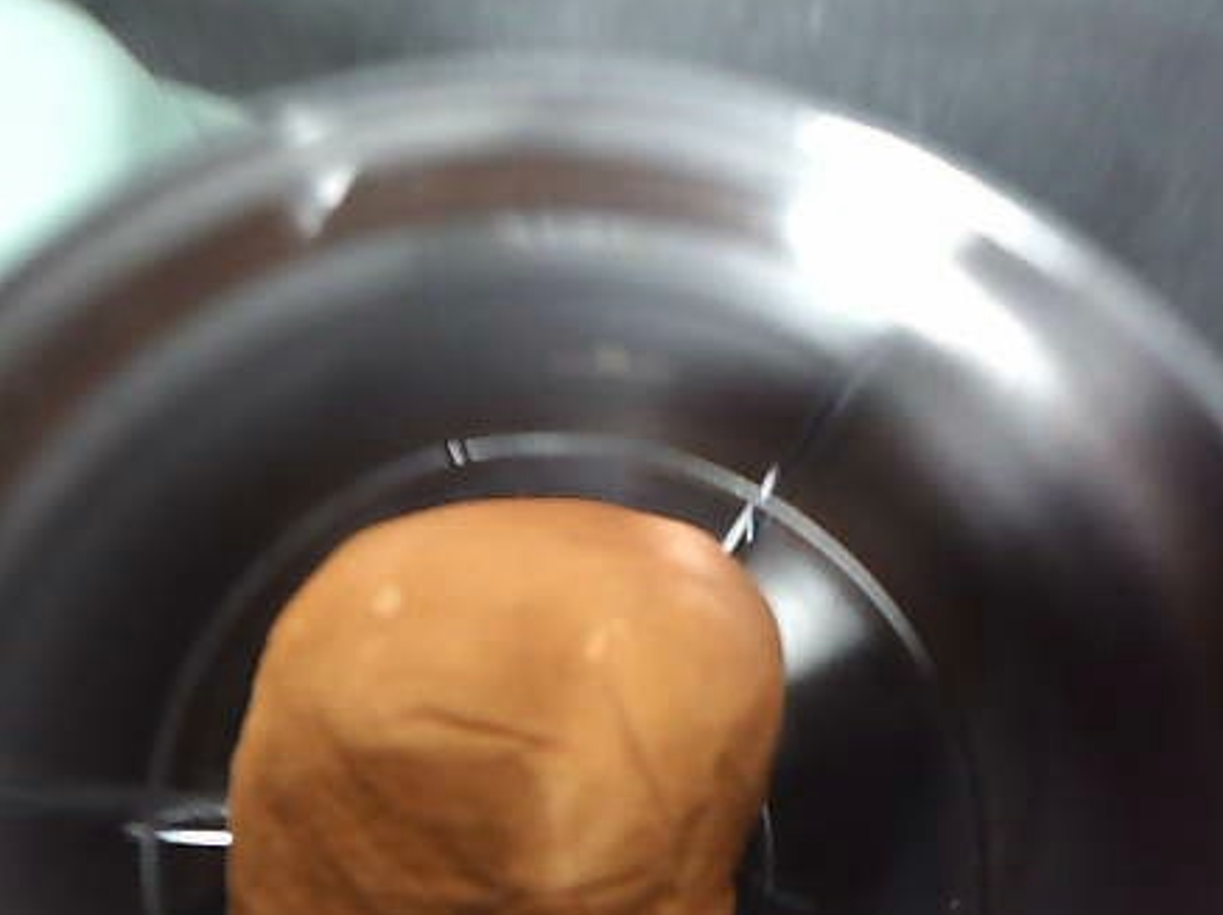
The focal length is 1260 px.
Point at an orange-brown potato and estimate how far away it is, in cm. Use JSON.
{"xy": [499, 874], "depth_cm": 9.0}
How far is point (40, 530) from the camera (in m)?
0.152
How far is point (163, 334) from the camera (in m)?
0.148
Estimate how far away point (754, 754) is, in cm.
9.9
